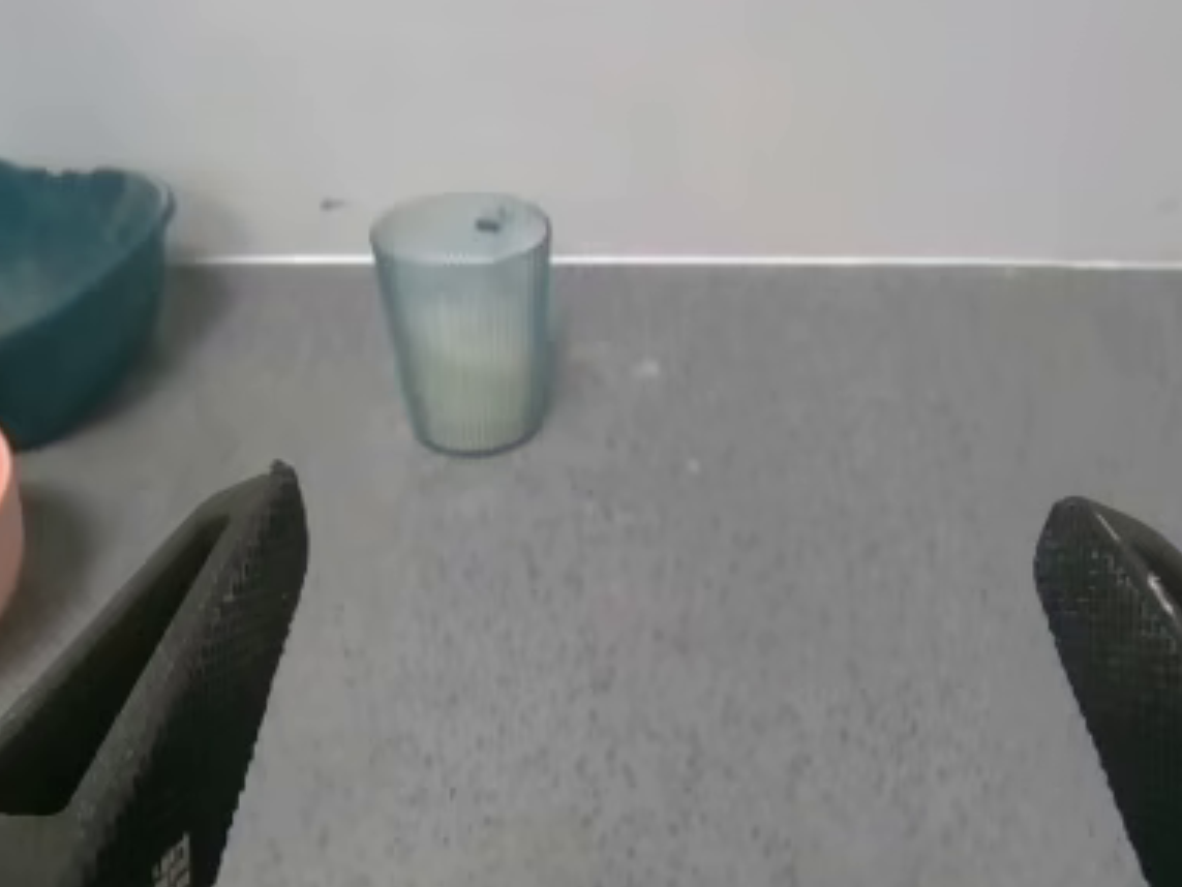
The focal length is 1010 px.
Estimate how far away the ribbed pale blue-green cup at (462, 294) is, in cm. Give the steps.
Actual size ~ 12.9 cm
Opposite edges: (462, 193), (462, 454)
Size in pixels = 454 - 193 = 261 px
Depth = focal length * actual size / size in pixels = 1010 * 12.9 / 261 = 49.9 cm
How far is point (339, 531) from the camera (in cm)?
47.7
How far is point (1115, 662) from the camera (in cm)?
10.7
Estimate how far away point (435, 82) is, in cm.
60.9
